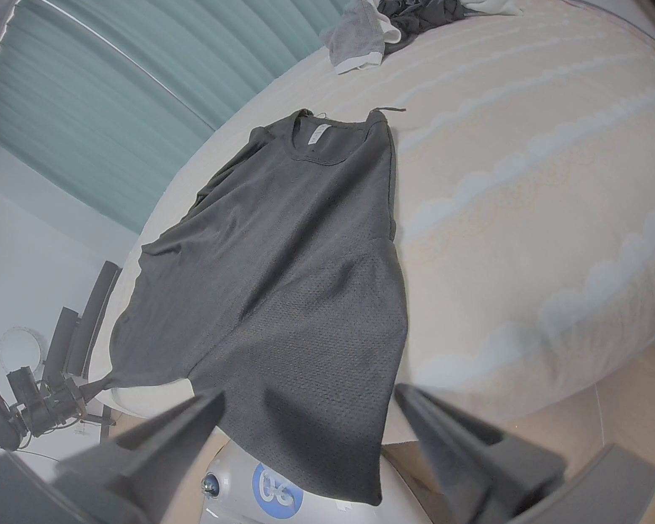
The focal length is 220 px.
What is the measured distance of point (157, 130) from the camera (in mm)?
1290

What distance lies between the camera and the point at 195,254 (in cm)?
26.9

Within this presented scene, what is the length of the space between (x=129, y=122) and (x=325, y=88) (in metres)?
1.934

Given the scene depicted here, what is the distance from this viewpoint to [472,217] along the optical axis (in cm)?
10.3

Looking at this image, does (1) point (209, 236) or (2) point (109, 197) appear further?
(2) point (109, 197)

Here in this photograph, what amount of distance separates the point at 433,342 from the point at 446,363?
0.035 ft

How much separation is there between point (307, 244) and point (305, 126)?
19.6cm

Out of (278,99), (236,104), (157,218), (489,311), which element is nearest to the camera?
(489,311)

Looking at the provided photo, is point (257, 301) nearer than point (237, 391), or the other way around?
point (237, 391)

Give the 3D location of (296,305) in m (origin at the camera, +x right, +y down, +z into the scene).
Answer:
(-0.018, 0.026, 0.129)

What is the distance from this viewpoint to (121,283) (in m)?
0.662

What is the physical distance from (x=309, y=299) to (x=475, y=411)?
10.0 cm

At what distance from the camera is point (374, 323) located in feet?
0.338

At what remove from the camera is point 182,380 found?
0.520ft

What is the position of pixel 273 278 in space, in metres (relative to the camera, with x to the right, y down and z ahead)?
(-0.038, 0.012, 0.153)

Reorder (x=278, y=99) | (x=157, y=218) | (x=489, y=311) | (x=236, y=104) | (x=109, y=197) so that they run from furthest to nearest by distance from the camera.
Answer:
1. (x=109, y=197)
2. (x=236, y=104)
3. (x=157, y=218)
4. (x=278, y=99)
5. (x=489, y=311)

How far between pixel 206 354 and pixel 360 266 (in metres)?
0.140

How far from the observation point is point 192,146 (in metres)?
1.489

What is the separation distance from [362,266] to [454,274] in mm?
48

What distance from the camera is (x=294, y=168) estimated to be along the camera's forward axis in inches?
8.80

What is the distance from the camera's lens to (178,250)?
0.327 m

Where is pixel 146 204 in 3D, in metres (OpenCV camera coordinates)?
(-1.864, -0.643, 1.787)

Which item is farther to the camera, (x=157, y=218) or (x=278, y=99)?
(x=157, y=218)
